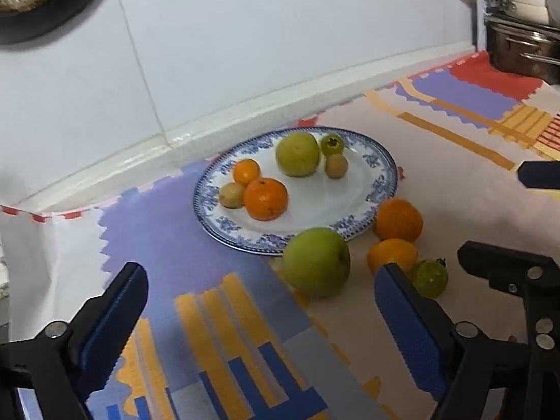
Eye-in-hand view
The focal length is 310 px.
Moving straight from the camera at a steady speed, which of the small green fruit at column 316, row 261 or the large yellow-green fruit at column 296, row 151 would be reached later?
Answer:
the large yellow-green fruit
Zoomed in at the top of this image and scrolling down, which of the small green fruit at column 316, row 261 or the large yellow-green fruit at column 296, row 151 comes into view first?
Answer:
the large yellow-green fruit
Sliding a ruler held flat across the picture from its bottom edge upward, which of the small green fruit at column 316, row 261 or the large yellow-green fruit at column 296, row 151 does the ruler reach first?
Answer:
the small green fruit
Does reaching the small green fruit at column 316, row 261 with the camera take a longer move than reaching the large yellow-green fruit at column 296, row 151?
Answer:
no
